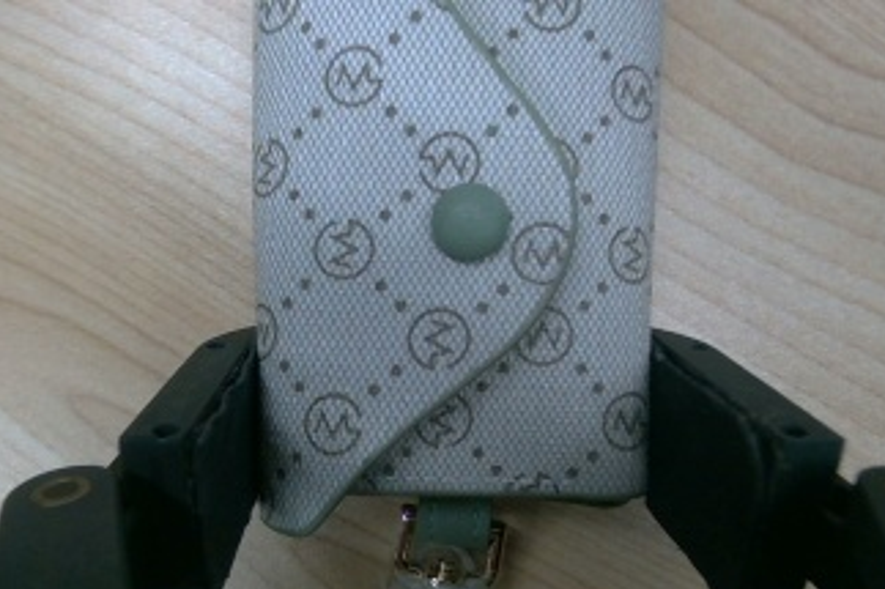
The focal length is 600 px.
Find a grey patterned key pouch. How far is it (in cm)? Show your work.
Location: (458, 130)
Edge pixels: (258, 267), (647, 267)
Apparent span = 647 - 258 = 389 px
Real span: about 5.1 cm
Depth = focal length * real span / apparent span = 600 * 5.1 / 389 = 7.9 cm
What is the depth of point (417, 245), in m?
0.074
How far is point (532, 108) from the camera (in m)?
0.072
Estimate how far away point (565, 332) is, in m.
0.077
